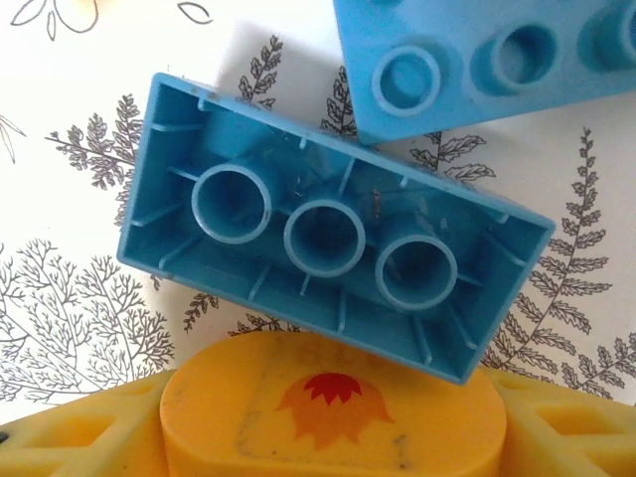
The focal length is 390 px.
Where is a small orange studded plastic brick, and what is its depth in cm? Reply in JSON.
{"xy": [263, 404], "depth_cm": 7.0}
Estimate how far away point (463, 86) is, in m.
0.056
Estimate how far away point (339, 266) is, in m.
0.064
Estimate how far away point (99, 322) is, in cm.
9.7
